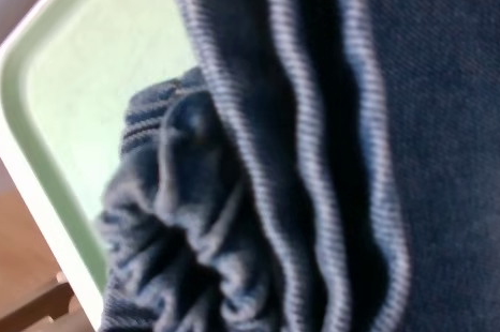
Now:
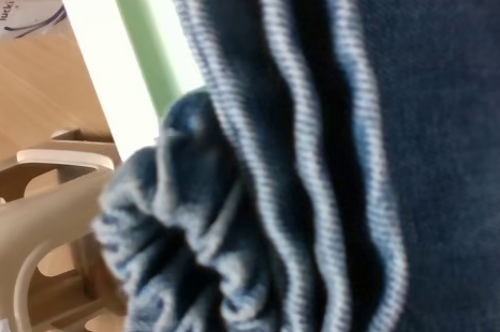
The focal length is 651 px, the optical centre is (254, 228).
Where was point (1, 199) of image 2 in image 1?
[48, 318]
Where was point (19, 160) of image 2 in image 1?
[59, 280]
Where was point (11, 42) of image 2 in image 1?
hidden
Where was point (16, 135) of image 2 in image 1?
hidden
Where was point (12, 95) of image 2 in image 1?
hidden
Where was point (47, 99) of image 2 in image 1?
hidden
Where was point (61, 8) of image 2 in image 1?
hidden
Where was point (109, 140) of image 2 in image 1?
hidden
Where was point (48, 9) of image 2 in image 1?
hidden
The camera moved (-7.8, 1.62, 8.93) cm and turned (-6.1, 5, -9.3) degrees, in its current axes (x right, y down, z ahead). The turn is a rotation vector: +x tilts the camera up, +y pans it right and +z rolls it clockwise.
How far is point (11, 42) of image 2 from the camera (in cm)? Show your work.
In image 1: hidden, so can't triangulate
Depth ≈ 123.9 cm
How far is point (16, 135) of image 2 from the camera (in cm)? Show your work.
In image 1: hidden, so can't triangulate
Depth ≈ 130.4 cm
